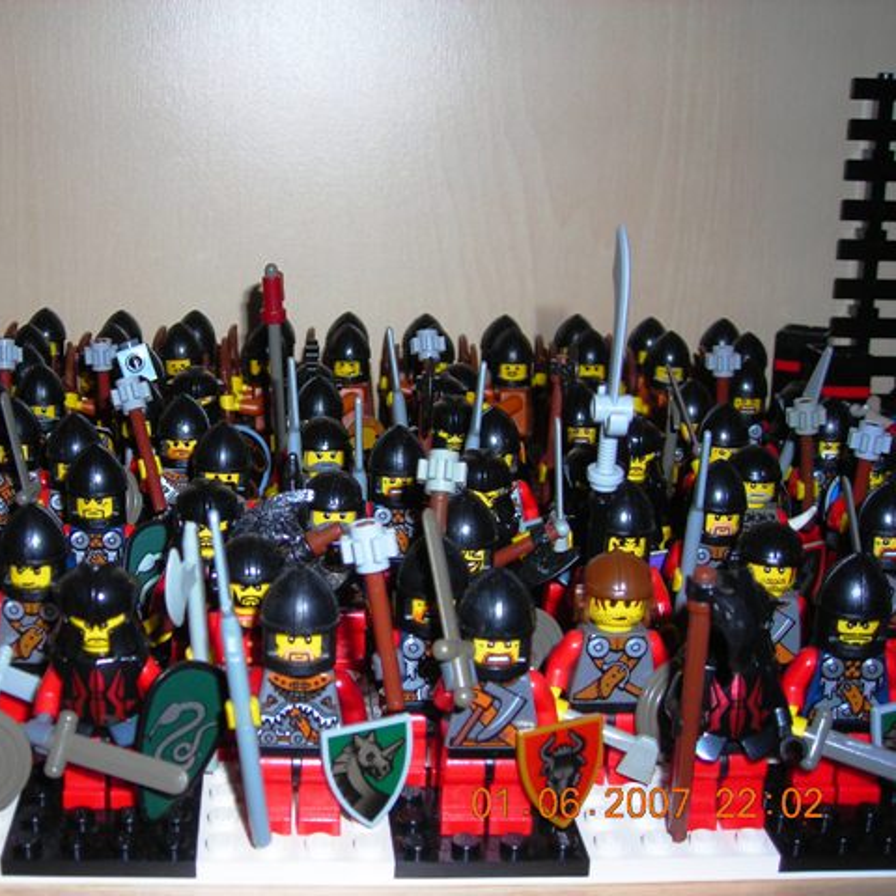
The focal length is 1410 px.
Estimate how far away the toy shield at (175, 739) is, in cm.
23.5
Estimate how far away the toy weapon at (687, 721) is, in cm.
23.4
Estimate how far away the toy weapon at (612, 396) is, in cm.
29.2
